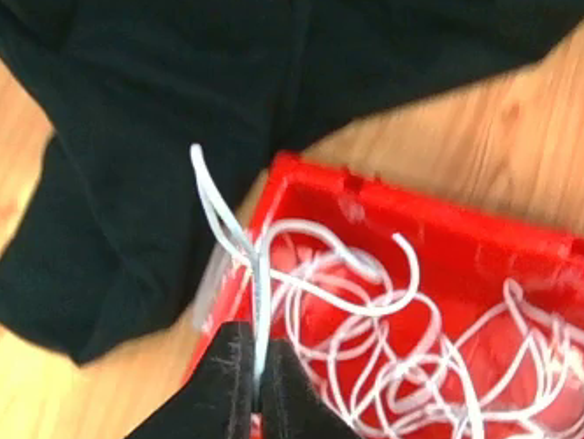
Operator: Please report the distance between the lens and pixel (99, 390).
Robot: Roughly 38.2 centimeters.
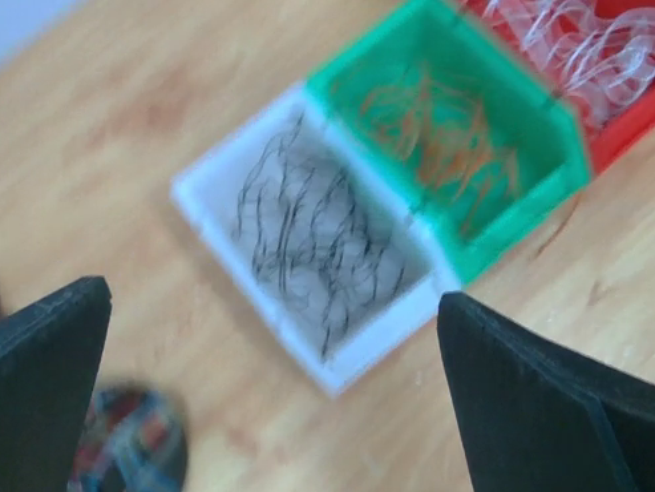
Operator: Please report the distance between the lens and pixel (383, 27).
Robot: Roughly 41.1 centimeters.
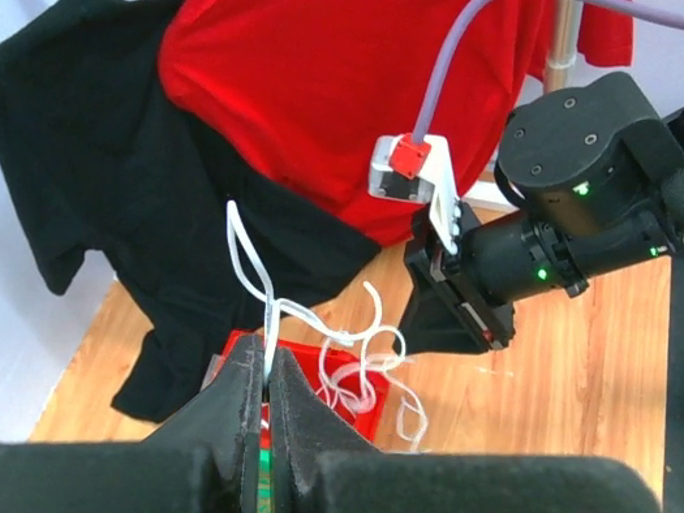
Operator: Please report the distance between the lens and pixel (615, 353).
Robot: Roughly 63.6 centimeters.
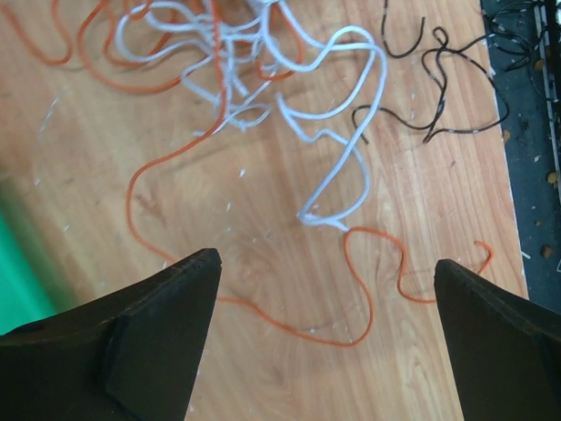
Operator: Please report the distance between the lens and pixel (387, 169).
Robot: Roughly 21.8 centimeters.
